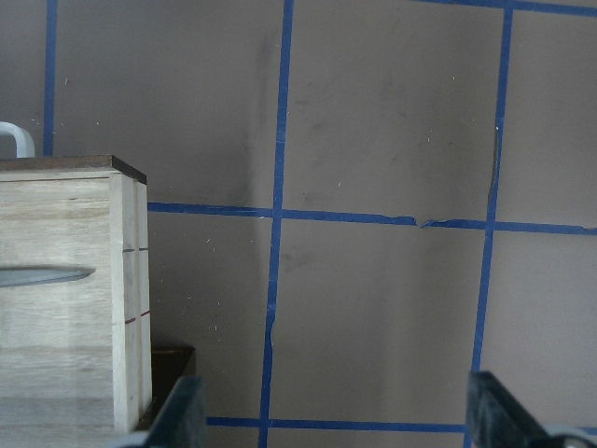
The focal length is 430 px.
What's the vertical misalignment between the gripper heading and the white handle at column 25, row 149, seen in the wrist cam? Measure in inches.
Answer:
You need 3.8 inches up.
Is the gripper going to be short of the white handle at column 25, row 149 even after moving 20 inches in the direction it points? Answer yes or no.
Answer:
No.
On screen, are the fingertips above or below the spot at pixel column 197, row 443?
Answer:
The fingertips appear above the spot at pixel column 197, row 443 in the shot.
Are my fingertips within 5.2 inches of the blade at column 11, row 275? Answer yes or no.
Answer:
No.
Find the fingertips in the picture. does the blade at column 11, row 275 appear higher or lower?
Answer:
In the picture, the blade at column 11, row 275 appears higher than the fingertips.
